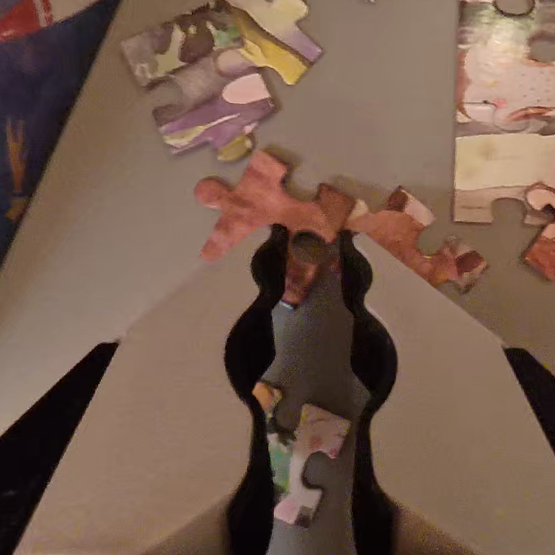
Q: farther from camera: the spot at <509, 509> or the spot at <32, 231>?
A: the spot at <32, 231>
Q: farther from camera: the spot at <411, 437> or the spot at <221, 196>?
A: the spot at <221, 196>
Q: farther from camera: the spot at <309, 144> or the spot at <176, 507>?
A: the spot at <309, 144>
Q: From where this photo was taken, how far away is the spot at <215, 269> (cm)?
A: 11.7 centimeters
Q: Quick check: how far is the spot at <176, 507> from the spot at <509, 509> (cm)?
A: 4.0 centimeters
